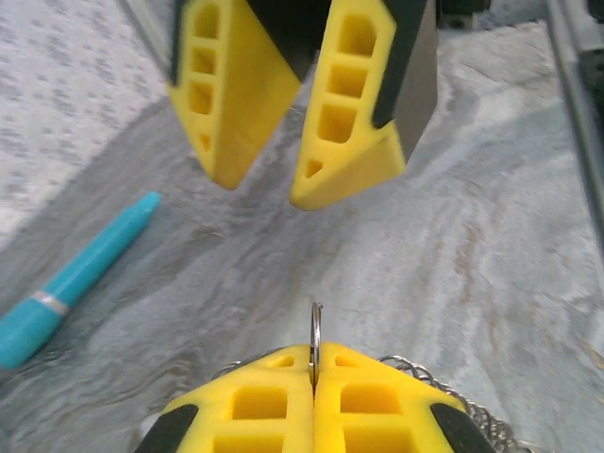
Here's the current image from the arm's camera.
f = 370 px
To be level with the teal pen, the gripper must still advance 20 cm.
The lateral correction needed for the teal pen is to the left.
